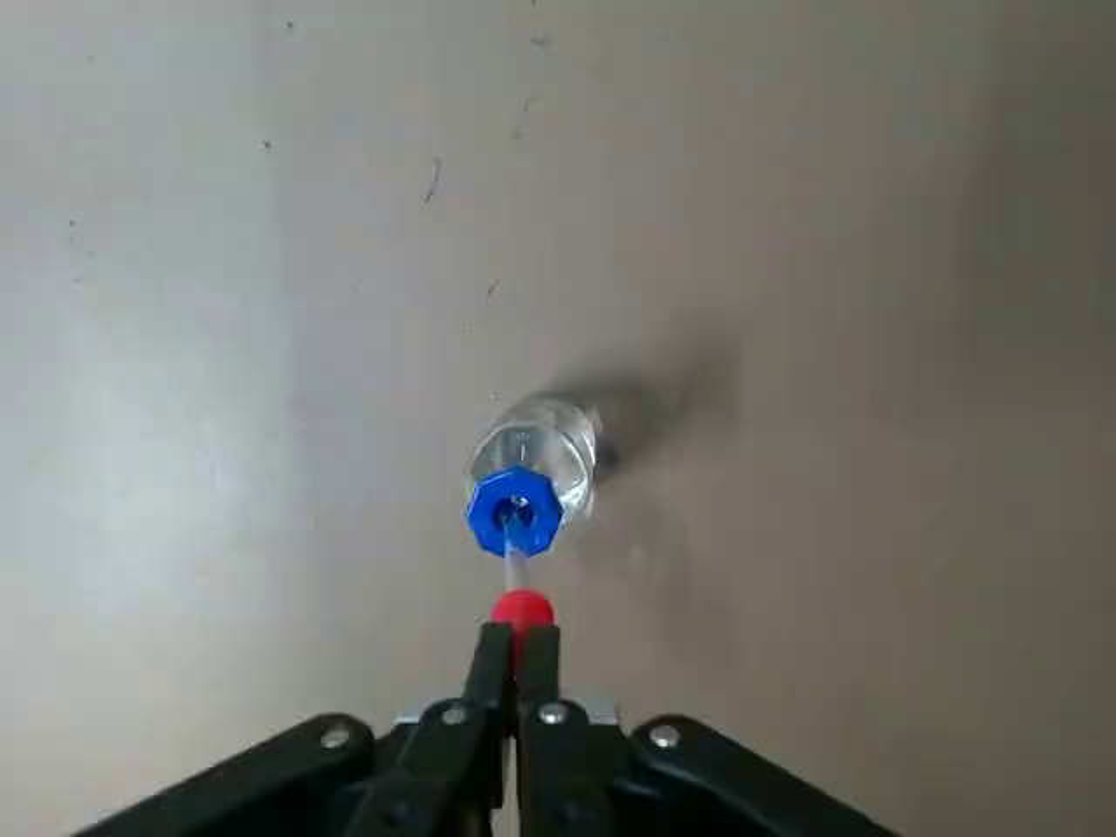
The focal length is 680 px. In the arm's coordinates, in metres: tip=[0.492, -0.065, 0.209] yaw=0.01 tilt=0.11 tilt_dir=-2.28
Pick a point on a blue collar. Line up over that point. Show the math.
Blue collar: at (511, 510)
Spot straight below the gripper: (558, 513)
Gap right in the image ≈ -0.019 m
Gap up in the image ≈ -0.001 m
Image right, in the arm's axes = (cos(yaw), sin(yaw)) = (cos(0.01), sin(0.01)) = (1.000, 0.010)
Image up, in the arm's axes = (-sin(yaw), cos(yaw)) = (-0.010, 1.000)
Move = gap right * image right + gap up * image up = -0.019 * (1.000, 0.010) + (-0.001) * (-0.010, 1.000) = (-0.019, -0.001) m
New position = tip + move = (0.492, -0.065) + (-0.019, -0.001) = (0.473, -0.066) m
Length of the move = sqrt((-0.019)^2 + (-0.001)^2) = 0.019 m
Lined up already (within 0.02 m)? 0.019 < 0.02, so yes
